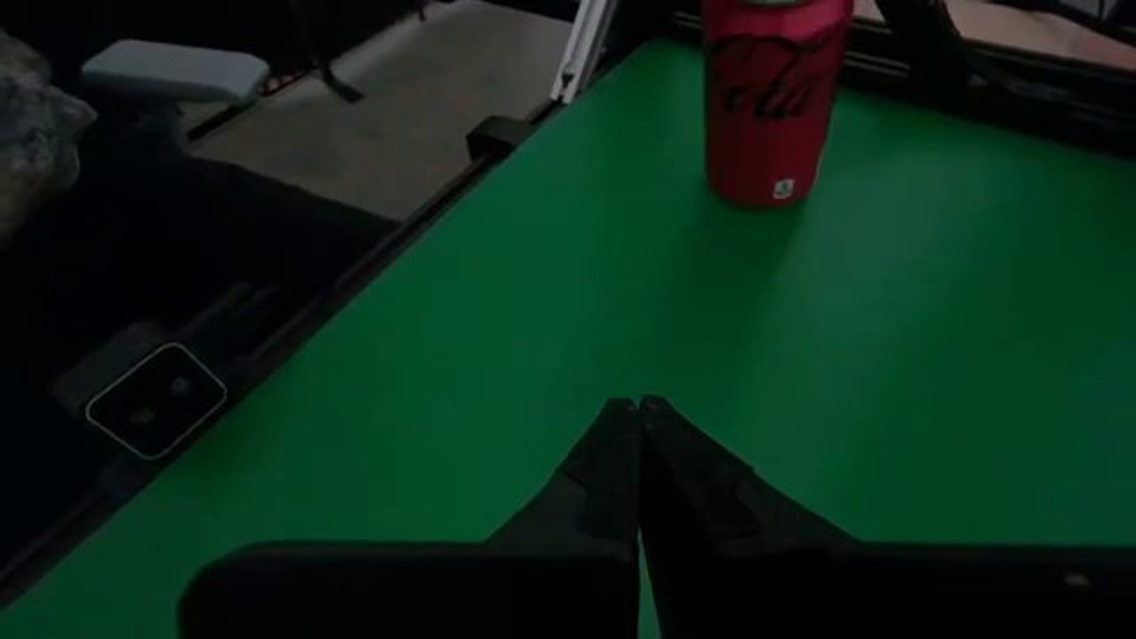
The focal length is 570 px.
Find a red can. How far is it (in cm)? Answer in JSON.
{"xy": [774, 41], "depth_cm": 25.9}
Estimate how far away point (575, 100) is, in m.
0.413
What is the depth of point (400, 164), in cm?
175.0
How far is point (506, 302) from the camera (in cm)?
30.3
